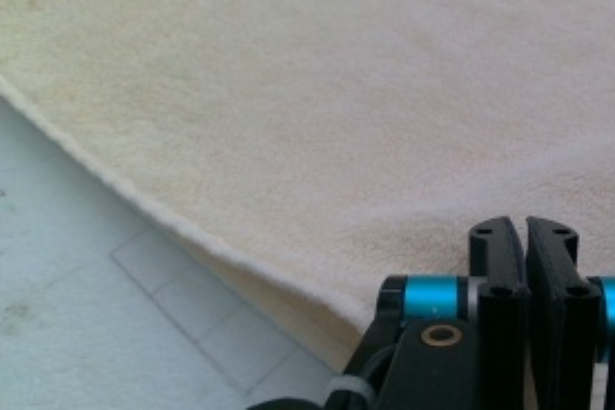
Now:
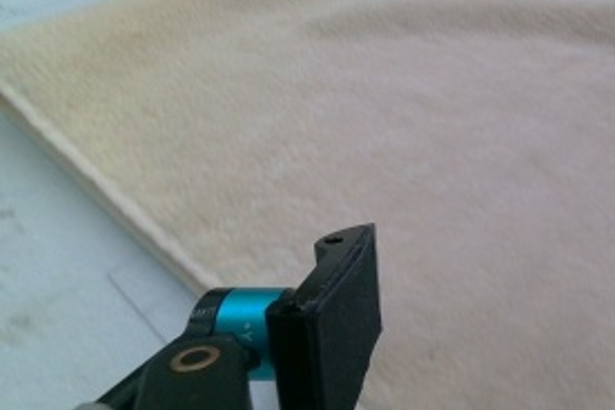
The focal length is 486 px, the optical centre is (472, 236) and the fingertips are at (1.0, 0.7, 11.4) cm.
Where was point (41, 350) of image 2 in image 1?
[41, 341]
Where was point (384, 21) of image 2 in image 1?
out of view
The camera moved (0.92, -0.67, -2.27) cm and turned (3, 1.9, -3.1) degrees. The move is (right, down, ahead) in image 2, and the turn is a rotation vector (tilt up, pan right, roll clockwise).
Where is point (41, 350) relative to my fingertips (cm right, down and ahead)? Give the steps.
Same point in image 1: (41, 341)
Lens distortion: small
With the camera's turn undone = (41, 341) rotated by (-3, -1.9, 3.1) degrees = (0, 347)
Shift in x = 0 − 41 = -41 px
Pixels from centre = 0 − 472 = -472 px
Depth = (focal length × move right − pixels from centre × move ahead) ÷ shift = (486 × 0.92 − (-472) × (-2.27)) ÷ (-41) = (447.12 − 1071.44) ÷ (-41) = -624.32 ÷ (-41) = 15.2 cm
Right of the camera ≈ -13.7 cm
Down from the camera ≈ 3.6 cm
From the fingertips = (right, down, depth) − fingertips = (-13.7, 3.6, 15.2) − (1.0, 0.7, 11.4) = (-14.7, 2.9, 3.8) cm
Between the fingers? no
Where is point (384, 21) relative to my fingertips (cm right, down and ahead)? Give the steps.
Same point in image 1: out of view, so can't triangulate
Depth by eye ≈ 29.6 cm
Right of the camera = (x − centre x) × depth ÷ focal length = (384 − 472) × 29.6 ÷ 486 = -5.4 cm
Down from the camera = (y − centre y) × depth ÷ focal length = (21 − 236) × 29.6 ÷ 486 = -13.1 cm
From the fingertips = (right, down, depth) − fingertips = (-5.4, -13.1, 29.6) − (1.0, 0.7, 11.4) = (-6.4, -13.8, 18.2) cm
Between the fingers? no
